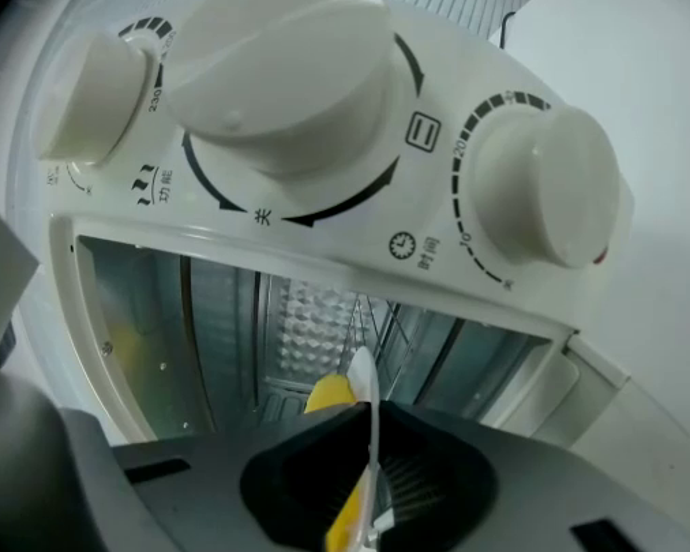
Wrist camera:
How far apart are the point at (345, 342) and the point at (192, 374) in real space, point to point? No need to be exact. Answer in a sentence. The segment joining the point at (345, 342) and the point at (192, 374) has a length of 10 inches.
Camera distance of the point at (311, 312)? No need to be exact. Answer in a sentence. The point at (311, 312) has a depth from the camera of 13 inches.
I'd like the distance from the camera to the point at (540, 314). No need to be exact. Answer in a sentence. Looking through the camera, the point at (540, 314) is about 2 inches away.
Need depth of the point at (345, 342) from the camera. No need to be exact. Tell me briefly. The point at (345, 342) is at a depth of 14 inches.
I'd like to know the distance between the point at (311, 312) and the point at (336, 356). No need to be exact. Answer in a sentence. The segment joining the point at (311, 312) and the point at (336, 356) has a length of 4 inches.
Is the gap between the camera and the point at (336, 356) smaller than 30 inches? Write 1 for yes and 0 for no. 1
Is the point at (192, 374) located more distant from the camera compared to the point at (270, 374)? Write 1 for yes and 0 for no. 0
